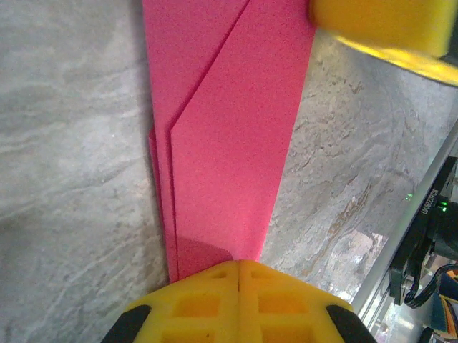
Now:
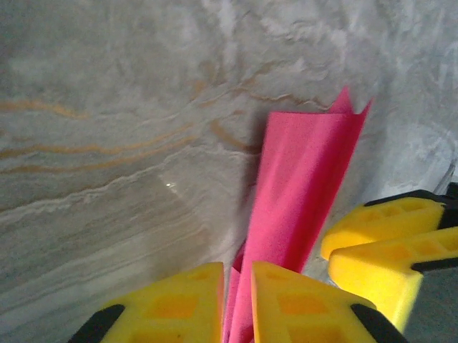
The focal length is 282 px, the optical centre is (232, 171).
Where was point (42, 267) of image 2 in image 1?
out of view
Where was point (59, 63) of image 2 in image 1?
out of view
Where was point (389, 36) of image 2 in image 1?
out of view
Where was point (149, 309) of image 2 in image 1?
on the gripper
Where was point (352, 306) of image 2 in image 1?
on the gripper
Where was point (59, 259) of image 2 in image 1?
out of view
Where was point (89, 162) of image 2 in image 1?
out of view
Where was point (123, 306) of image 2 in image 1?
on the gripper
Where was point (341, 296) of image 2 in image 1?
on the gripper
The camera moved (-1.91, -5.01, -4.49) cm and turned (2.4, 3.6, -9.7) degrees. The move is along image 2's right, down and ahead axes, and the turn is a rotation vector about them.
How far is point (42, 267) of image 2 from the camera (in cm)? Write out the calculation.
In image 1: out of view, so can't triangulate
Estimated depth ≈ 5.8 cm
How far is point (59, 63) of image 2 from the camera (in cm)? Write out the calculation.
In image 1: out of view, so can't triangulate
Estimated depth ≈ 4.9 cm
